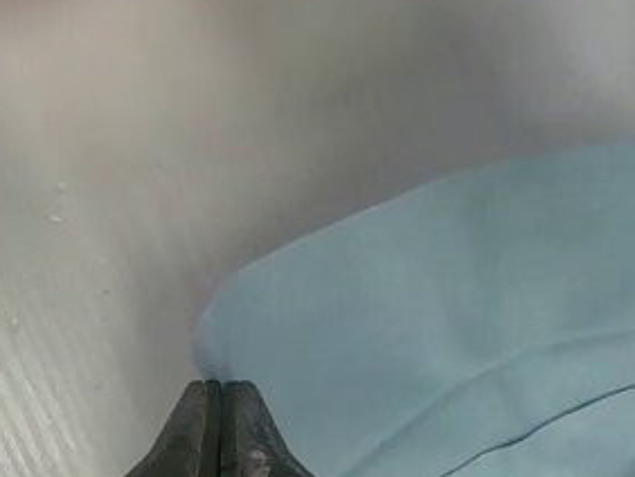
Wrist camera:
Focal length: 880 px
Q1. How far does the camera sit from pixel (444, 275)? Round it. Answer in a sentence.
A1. The camera is 18 centimeters from pixel (444, 275).

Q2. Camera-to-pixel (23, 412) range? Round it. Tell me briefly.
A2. About 18 centimeters.

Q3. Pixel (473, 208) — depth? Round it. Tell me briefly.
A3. Looks like 18 centimeters.

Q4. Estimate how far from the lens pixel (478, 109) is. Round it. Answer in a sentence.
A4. It's roughly 20 centimeters from the lens.

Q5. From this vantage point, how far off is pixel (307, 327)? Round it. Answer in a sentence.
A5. Its depth is about 17 centimeters.

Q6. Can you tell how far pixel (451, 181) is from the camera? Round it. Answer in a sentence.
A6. That's 17 centimeters.

